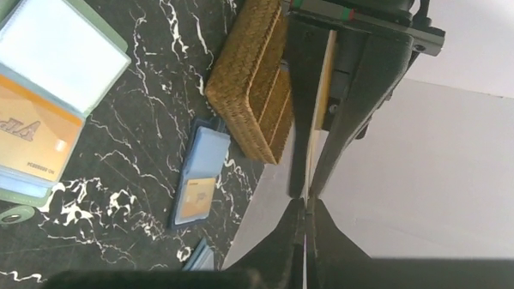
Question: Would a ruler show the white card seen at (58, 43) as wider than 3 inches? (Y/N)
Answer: N

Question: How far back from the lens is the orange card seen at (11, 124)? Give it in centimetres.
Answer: 25.1 centimetres

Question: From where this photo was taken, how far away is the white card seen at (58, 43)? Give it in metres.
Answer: 0.266 metres

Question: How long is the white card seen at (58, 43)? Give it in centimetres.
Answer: 8.7 centimetres

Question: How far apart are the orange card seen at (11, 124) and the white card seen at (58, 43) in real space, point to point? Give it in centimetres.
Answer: 6.6 centimetres

